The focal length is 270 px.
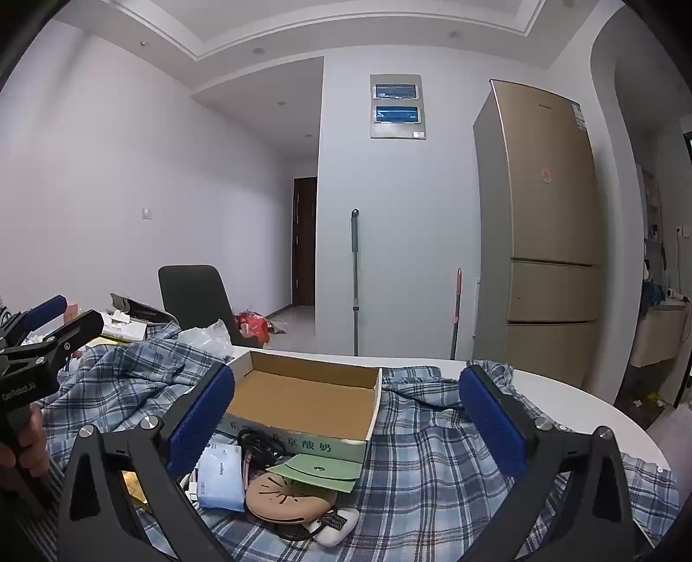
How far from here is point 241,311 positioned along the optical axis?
117.66 inches

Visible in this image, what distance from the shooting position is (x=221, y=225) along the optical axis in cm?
251.6

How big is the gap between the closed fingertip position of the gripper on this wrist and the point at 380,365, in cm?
42.9

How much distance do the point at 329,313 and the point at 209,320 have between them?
0.720 m

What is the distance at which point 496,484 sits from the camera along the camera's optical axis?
0.599 ft

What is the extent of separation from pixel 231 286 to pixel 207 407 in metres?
2.960

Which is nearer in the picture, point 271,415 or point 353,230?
point 271,415

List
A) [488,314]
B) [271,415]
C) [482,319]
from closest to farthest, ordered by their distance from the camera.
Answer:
[271,415], [488,314], [482,319]

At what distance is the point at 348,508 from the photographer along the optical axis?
6.50 inches

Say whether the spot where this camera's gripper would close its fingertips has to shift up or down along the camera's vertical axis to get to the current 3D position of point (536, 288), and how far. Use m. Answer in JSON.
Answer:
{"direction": "up", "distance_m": 0.037}

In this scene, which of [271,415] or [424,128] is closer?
[271,415]

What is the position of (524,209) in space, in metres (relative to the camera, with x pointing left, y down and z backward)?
(-0.709, -0.311, -0.838)

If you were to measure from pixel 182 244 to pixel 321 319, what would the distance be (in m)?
1.431

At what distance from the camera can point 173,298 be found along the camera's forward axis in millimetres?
1011

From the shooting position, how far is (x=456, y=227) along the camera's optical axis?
4.487 feet

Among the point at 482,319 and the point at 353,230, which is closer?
the point at 482,319

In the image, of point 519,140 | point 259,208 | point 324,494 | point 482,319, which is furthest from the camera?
point 259,208

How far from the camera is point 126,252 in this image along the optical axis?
1363 mm

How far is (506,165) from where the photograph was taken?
0.851 metres

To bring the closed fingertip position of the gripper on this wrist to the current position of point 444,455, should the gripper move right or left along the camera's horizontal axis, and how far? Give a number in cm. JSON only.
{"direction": "right", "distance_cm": 11.3}

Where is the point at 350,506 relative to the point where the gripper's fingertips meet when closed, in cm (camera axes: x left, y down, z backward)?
(-0.4, 16.4, -5.6)

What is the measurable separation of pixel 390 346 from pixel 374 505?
135.2 centimetres

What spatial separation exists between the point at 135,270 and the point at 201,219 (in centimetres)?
90.1

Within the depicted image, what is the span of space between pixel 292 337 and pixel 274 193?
2105mm

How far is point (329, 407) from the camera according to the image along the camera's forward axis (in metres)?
0.362

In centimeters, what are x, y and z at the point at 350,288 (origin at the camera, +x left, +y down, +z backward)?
(-3.1, -0.4, -152.6)

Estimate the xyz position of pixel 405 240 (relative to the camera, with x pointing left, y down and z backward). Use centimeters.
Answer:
(-33.7, -26.8, -143.6)
